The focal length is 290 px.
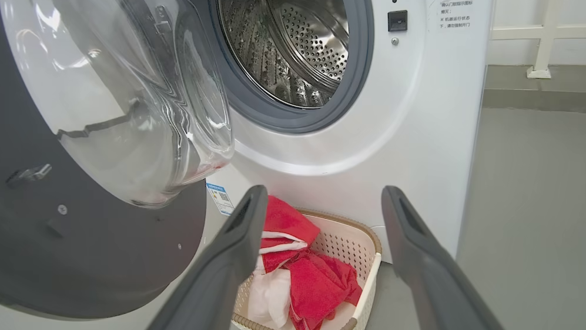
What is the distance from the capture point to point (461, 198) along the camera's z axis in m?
0.39

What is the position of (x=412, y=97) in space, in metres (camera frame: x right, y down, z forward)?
(0.149, -0.085, 0.353)

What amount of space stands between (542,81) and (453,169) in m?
0.93

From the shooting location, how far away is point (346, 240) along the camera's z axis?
545 mm

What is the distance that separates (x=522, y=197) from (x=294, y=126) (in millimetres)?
588

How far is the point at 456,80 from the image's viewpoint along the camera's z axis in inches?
12.30

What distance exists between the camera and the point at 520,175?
2.318 ft

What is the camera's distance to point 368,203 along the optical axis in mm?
492

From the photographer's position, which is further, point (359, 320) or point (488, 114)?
point (488, 114)

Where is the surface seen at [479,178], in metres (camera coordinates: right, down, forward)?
(0.496, 0.036, 0.728)

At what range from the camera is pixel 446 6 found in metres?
0.28

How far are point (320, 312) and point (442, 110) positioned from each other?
14.79 inches

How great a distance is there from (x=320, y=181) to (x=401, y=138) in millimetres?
182

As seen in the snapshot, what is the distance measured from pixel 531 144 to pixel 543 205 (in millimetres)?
273

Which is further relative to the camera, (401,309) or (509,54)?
(509,54)

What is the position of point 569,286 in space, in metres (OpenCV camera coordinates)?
(0.494, 0.217, 0.458)

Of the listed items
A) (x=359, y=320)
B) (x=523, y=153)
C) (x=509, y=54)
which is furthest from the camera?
(x=509, y=54)

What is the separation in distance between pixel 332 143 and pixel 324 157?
0.04m

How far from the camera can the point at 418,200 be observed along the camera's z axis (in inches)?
17.04

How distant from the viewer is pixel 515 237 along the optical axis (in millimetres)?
565

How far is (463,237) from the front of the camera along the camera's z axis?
593 millimetres

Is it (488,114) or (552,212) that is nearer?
(552,212)

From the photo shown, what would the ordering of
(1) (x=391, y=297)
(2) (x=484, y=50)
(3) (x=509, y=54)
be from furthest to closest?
(3) (x=509, y=54) > (1) (x=391, y=297) > (2) (x=484, y=50)
